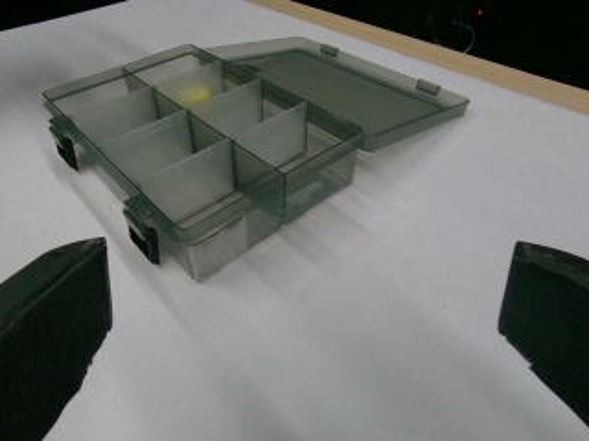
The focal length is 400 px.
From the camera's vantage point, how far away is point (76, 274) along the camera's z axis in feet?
0.24

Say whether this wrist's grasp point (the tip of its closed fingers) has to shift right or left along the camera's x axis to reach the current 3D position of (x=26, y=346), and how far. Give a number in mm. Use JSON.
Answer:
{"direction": "left", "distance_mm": 42}

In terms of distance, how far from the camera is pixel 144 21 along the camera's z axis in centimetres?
51.6

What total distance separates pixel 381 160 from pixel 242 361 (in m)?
0.18

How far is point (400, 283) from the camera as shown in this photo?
0.21 m

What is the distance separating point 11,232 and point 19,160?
83mm

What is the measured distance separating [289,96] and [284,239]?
0.11 meters

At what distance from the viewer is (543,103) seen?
35.2 centimetres

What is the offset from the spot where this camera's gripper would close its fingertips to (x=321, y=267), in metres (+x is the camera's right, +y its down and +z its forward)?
(0.014, 0.019, 0.110)

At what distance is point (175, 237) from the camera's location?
0.602ft

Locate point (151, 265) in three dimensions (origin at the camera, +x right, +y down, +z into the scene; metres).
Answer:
(-0.081, 0.025, 0.220)

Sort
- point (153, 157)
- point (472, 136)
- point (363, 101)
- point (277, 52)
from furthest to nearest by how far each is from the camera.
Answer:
1. point (277, 52)
2. point (363, 101)
3. point (472, 136)
4. point (153, 157)

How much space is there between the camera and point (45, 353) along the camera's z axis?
63mm

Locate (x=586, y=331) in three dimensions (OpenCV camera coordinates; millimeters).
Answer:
(49, 19, 70)

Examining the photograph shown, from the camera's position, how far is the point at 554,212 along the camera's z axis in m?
0.26

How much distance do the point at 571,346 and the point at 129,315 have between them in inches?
7.19

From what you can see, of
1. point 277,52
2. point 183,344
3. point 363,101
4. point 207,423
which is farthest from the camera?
point 277,52

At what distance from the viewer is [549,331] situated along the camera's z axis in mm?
77

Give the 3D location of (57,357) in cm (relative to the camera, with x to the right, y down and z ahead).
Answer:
(-4.1, 2.4, 6.7)

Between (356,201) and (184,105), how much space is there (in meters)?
0.16

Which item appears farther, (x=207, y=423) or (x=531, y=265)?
(x=207, y=423)

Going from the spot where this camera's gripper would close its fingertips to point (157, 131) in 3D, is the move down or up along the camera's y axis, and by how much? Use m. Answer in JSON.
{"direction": "up", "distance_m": 0.064}

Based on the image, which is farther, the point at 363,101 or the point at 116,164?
the point at 363,101

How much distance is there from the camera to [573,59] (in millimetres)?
1322

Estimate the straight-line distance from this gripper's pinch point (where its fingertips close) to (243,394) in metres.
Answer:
0.09

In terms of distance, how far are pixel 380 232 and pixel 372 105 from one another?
146mm

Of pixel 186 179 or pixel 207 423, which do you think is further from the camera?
pixel 186 179
